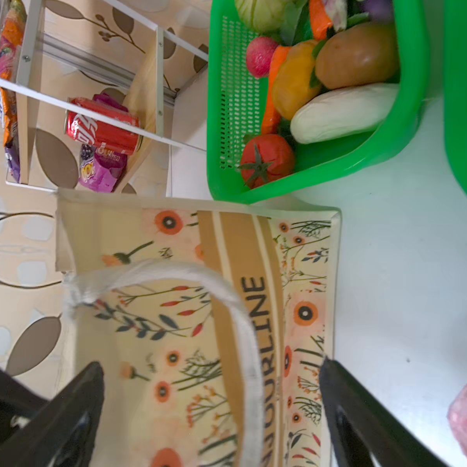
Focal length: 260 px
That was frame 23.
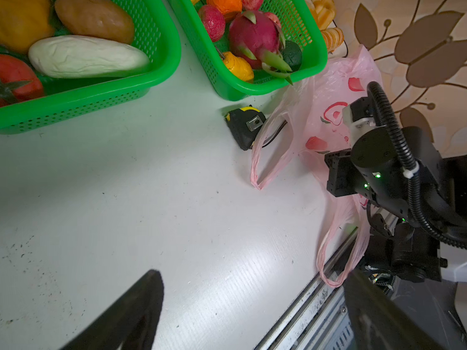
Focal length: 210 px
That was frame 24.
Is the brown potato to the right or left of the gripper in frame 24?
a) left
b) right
a) left
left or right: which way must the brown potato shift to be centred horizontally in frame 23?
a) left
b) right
a) left
